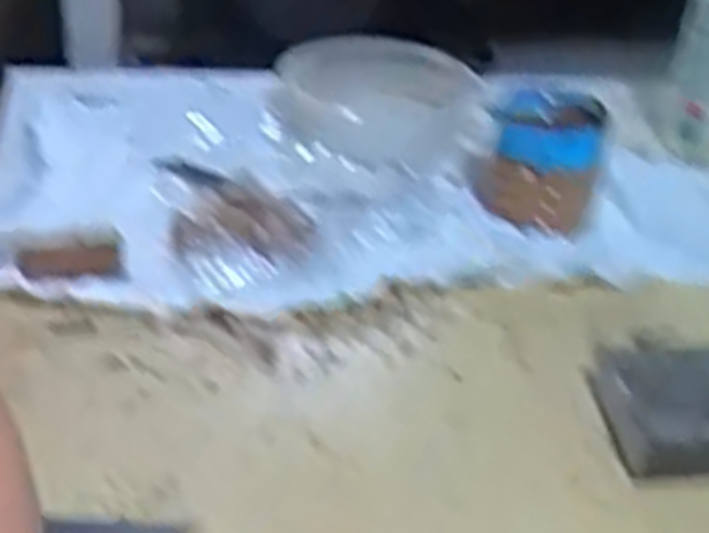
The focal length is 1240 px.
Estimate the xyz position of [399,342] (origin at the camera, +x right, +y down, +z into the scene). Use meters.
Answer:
(0.022, 0.037, 0.616)

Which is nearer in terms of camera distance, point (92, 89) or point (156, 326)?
point (156, 326)

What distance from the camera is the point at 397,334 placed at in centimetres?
62.2

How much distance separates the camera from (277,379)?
0.591 metres

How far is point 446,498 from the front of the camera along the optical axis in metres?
0.531

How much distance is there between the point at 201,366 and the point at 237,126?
10.28 inches

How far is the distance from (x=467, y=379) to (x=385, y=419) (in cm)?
4.9

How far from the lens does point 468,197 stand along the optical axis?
752mm

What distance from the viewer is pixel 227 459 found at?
54.5 centimetres

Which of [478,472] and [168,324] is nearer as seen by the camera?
[478,472]

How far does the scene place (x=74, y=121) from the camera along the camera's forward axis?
0.806m

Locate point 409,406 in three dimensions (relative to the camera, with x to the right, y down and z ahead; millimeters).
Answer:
(26, 65, 579)

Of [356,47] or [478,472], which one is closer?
[478,472]

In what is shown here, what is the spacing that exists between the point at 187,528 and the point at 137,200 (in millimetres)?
268

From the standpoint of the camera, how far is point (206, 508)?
0.516m

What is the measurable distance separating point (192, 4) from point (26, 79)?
543 mm

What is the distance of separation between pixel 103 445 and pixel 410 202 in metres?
0.264

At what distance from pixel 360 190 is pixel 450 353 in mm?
170

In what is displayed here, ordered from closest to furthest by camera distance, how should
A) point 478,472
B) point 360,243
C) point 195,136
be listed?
point 478,472 < point 360,243 < point 195,136

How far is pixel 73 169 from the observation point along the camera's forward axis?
0.741m

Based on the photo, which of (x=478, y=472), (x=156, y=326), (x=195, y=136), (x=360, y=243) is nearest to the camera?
(x=478, y=472)

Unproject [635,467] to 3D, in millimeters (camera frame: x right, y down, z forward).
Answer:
(126, 90, 551)

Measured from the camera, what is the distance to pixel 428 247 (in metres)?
0.705
